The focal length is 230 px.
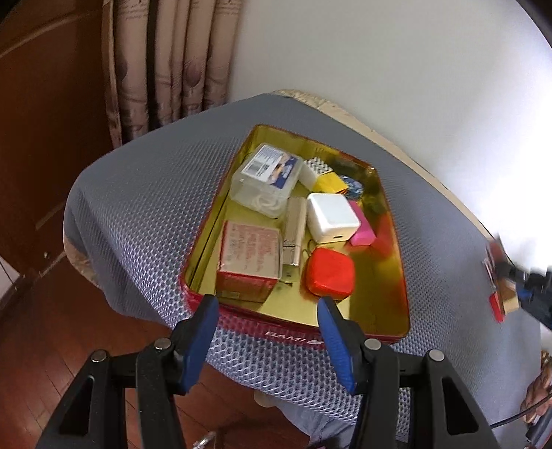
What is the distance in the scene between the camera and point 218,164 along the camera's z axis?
0.925 feet

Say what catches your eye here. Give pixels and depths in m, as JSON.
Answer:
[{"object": "red tin", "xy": [293, 334], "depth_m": 0.142}, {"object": "table", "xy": [141, 212], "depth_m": 0.209}]

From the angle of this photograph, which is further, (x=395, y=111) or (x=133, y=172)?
(x=395, y=111)

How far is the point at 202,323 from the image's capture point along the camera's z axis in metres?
0.082

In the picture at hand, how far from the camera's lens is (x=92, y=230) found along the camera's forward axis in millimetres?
228

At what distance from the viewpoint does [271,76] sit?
0.581 meters

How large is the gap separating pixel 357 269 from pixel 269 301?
3.97 inches

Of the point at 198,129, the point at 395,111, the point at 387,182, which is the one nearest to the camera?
the point at 198,129

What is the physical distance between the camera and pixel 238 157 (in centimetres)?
21.9

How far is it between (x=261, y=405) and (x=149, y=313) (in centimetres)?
44.5

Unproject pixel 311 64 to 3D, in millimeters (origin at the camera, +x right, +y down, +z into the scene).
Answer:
(100, -433, 500)

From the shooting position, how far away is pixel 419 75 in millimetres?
370

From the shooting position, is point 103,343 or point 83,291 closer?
point 103,343

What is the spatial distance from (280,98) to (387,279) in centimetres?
48.3

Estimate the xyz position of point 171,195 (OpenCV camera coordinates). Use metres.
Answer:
(-0.115, -0.033, 0.232)

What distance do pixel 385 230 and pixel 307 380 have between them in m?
0.167

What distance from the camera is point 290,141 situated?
0.918ft

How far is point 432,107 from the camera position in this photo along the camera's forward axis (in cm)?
39.9
